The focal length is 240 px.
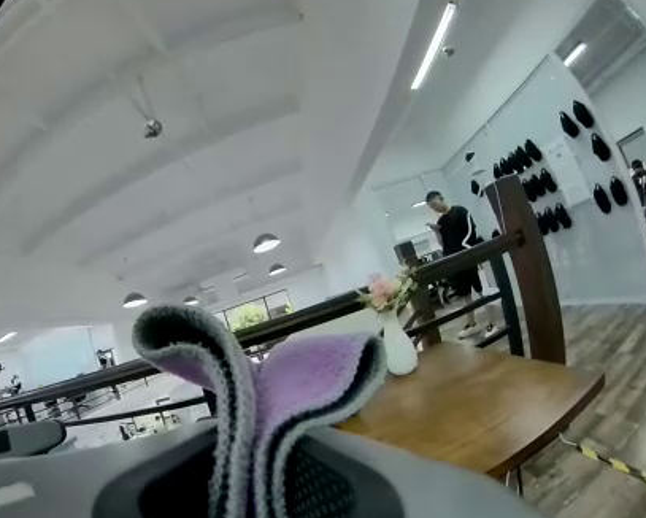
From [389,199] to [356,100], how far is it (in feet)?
8.10

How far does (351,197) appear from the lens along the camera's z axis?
13.092ft

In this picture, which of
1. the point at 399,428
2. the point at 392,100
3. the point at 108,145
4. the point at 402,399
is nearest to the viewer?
the point at 399,428

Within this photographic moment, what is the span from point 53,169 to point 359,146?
438.4cm

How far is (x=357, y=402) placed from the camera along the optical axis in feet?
0.28

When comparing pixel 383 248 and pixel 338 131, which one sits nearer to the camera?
pixel 338 131

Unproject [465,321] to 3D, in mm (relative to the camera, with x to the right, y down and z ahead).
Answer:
(2537, 989, 4046)

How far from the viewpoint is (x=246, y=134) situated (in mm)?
4026

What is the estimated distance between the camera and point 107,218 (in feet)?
12.40

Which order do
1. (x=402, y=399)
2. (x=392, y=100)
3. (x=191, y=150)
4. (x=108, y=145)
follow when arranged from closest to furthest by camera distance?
(x=402, y=399), (x=392, y=100), (x=108, y=145), (x=191, y=150)

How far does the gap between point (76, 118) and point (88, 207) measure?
2106 mm

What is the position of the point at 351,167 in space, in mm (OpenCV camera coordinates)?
(393, -1178, 3185)

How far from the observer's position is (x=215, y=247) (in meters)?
6.18

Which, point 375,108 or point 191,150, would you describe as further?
point 191,150

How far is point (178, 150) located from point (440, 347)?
447.7 cm

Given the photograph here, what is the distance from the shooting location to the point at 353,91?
7.799 feet

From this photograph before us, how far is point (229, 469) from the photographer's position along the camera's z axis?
56 millimetres

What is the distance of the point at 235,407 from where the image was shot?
7.0 cm

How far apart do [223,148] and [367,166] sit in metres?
2.64

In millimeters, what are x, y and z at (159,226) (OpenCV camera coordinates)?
(-3815, -926, 4912)

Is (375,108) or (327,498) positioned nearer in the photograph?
(327,498)

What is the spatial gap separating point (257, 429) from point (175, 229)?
6.41m

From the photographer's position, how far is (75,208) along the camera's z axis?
3.06m
